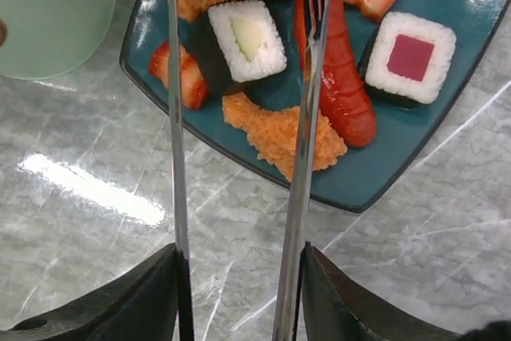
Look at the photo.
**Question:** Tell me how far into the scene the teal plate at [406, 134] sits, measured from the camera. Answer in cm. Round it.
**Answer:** 23 centimeters

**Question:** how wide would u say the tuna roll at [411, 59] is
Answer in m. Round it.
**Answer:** 0.04 meters

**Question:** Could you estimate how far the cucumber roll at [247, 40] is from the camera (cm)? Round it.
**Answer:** 20 centimeters

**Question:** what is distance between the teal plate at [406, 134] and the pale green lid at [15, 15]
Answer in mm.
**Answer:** 206 millimeters

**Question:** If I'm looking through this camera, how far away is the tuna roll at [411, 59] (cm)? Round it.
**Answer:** 21 centimeters

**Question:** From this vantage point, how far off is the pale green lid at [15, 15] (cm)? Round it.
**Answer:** 16 centimeters

